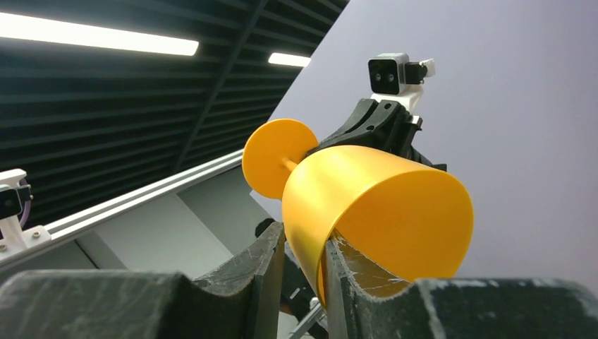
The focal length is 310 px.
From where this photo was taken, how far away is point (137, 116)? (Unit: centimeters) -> 215.6
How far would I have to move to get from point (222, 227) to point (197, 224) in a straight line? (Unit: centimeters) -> 25.1
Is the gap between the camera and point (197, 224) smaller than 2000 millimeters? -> No.
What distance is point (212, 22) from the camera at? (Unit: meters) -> 2.006
